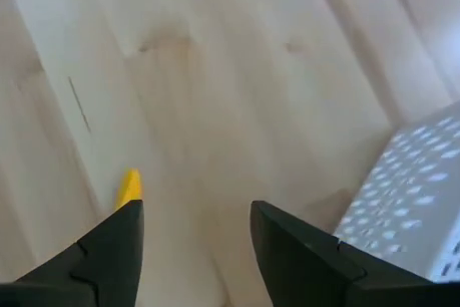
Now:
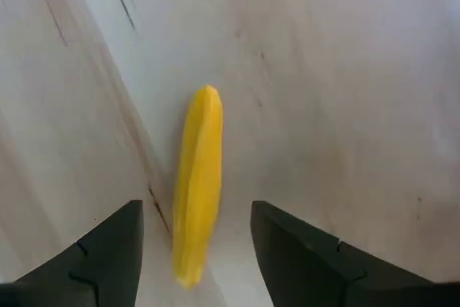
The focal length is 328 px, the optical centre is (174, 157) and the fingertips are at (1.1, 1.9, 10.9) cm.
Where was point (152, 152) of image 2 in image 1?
[98, 207]
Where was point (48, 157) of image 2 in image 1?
[33, 207]
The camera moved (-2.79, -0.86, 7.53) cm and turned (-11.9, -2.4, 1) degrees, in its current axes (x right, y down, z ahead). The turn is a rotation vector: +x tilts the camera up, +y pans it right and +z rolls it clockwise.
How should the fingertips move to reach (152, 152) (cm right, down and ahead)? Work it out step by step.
Same point in image 1: (98, 207)
Lens distortion: small
Without the rotation = (98, 207) rotated by (11.9, 2.4, -1) degrees = (113, 140)
Disparity in x = 113 − 152 = -39 px
Pixels from centre = 113 − 174 = -61 px
Depth = (focal length × move right − pixels from centre × move ahead) / disparity = (328 × (-2.79) − (-61) × 7.53) / (-39) = (-915.12 − (-459.33)) / (-39) = -455.79 / (-39) = 11.7 cm
Right of the camera = (x − centre x) × depth / focal length = (152 − 174) × 11.7 / 328 = -0.8 cm
Down from the camera = (y − centre y) × depth / focal length = (152 − 157) × 11.7 / 328 = -0.2 cm
From the fingertips = (right, down, depth) − fingertips = (-0.8, -0.2, 11.7) − (1.1, 1.9, 10.9) = (-1.9, -2.1, 0.8) cm
Between the fingers? maybe
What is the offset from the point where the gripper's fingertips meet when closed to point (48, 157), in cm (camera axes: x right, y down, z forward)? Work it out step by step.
Same point in image 1: (33, 207)
Lens distortion: small, but the parallax is too slight for a reliable depth
Depth ≈ 11.8 cm
Right of the camera = (x − centre x) × depth / focal length = (48 − 174) × 11.8 / 328 = -4.5 cm
Down from the camera = (y − centre y) × depth / focal length = (157 − 157) × 11.8 / 328 = 0.0 cm
From the fingertips = (right, down, depth) − fingertips = (-4.5, 0.0, 11.8) − (1.1, 1.9, 10.9) = (-5.6, -1.9, 0.9) cm
Between the fingers? no
